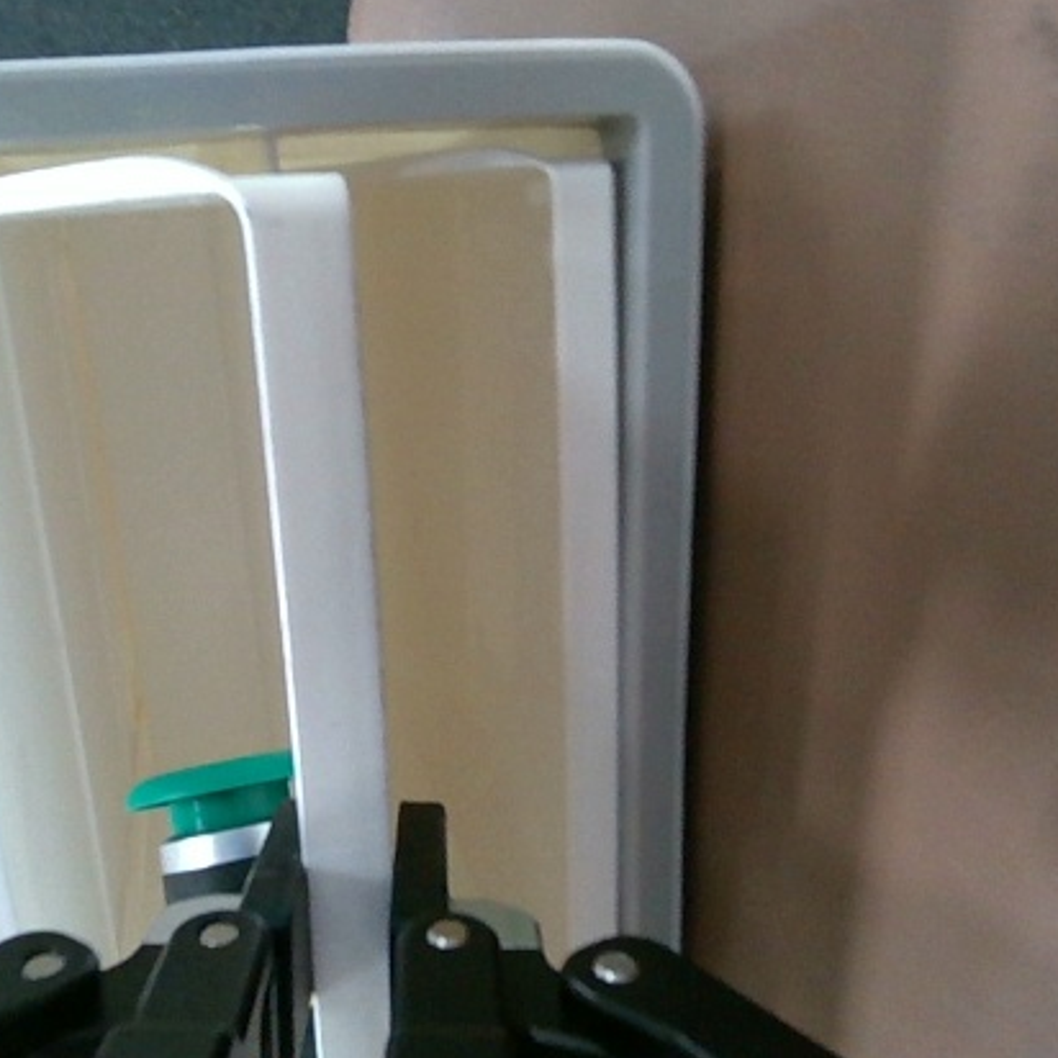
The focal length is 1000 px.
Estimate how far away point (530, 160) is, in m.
0.189
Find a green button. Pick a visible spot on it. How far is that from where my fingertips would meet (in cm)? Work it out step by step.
Where the fingertips would meet: pixel (359, 895), depth ~ 16.4 cm
Green button: pixel (234, 792), depth ~ 18.8 cm
Forward = object depth - fingertip depth = 18.8 - 16.4 = 2.4 cm
Right of the fingertips ~ -2.5 cm
Down from the fingertips ~ -1.1 cm
Distance = sqrt(forward**2 + right**2 + down**2) = sqrt(2.4**2 + (-2.5)**2 + (-1.1)**2) = 3.6 cm
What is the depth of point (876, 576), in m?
0.157
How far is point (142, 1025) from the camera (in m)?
0.094
